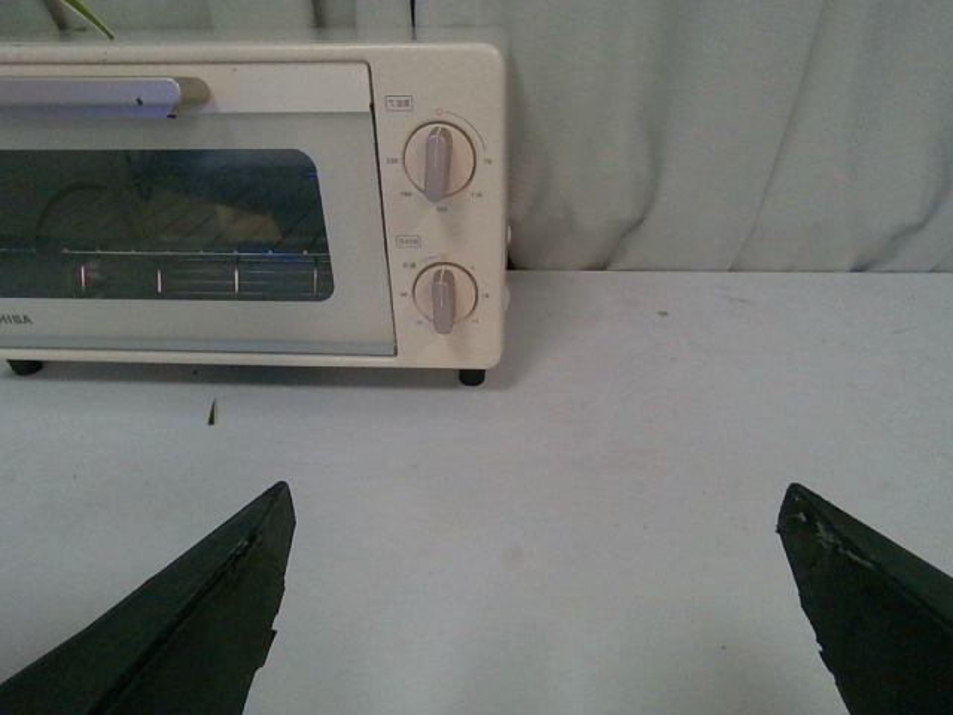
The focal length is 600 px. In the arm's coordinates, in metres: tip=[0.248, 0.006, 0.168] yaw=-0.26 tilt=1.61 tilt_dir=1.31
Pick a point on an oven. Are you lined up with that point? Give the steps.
Oven: at (358, 319)
Going straight down, the gripper lands: below the picture
Gap right in the picture ≈ -0.080 m
Gap up in the picture ≈ 0.241 m
Picture right, in the arm's axes = (cos(yaw), sin(yaw)) = (cos(-0.26), sin(-0.26)) = (0.966, -0.257)
Picture up, in the arm's axes = (-sin(yaw), cos(yaw)) = (0.257, 0.966)
Move = gap right × picture right + gap up × picture up = -0.080 × (0.966, -0.257) + 0.241 × (0.257, 0.966) = (-0.015, 0.253) m
New position = tip + move = (0.248, 0.006) + (-0.015, 0.253) = (0.233, 0.259) m
Length of the move = √((-0.015)² + 0.253²) = 0.253 m
Lined up (within 0.02 m)? 0.253 ≥ 0.02, so no
